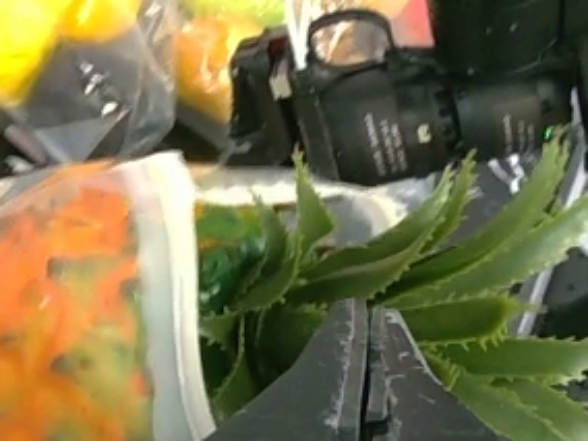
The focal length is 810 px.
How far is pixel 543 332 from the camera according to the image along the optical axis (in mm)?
604

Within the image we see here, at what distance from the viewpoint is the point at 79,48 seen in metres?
0.447

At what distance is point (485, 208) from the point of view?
25.38 inches

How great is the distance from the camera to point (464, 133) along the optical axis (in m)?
0.344

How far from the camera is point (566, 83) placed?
32.9 cm

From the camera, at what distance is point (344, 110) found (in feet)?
1.136

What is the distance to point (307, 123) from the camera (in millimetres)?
337

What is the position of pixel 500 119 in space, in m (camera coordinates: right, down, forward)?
(0.089, -0.044, 0.340)

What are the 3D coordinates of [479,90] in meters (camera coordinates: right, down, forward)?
(0.079, -0.055, 0.336)

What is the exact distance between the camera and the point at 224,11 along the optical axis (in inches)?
20.12

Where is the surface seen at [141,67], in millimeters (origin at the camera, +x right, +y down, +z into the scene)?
(-82, -84, 452)

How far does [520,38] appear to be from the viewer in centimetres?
30.4
